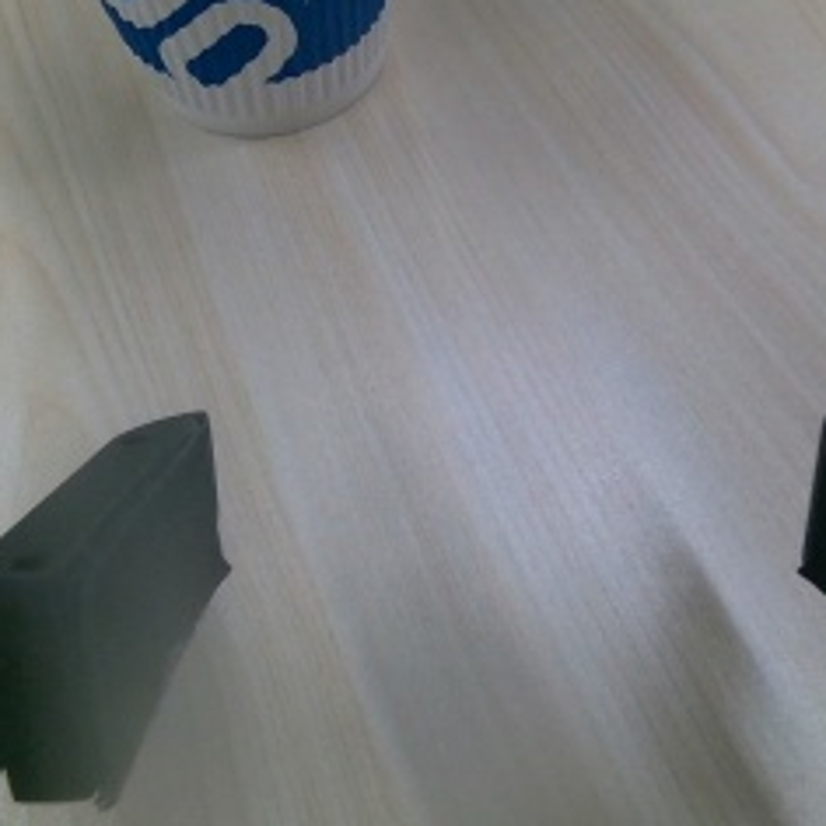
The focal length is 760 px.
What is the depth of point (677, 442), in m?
0.137
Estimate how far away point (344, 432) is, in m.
0.140
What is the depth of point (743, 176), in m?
0.162
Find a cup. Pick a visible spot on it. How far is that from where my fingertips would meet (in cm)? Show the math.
Where the fingertips would meet: pixel (503, 449), depth: about 11.2 cm
Cup: pixel (260, 54), depth: about 14.9 cm
Forward = object depth - fingertip depth = 14.9 - 11.2 = 3.7 cm
Right of the fingertips: about -4.5 cm
Down from the fingertips: about -7.6 cm
Distance = sqrt(forward^2 + right^2 + down^2) = sqrt(3.7^2 + (-4.5)^2 + (-7.6)^2) = 9.6 cm
